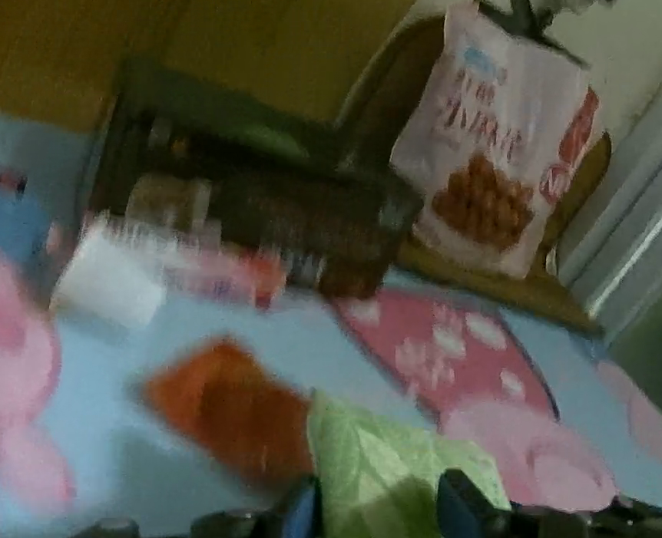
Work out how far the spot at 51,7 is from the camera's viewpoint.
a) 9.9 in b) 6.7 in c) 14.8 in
c

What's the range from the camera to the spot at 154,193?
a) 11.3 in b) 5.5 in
a

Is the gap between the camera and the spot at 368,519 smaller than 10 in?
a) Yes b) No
a

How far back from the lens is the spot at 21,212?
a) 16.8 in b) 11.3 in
b

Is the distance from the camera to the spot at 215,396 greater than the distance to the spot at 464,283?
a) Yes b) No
b

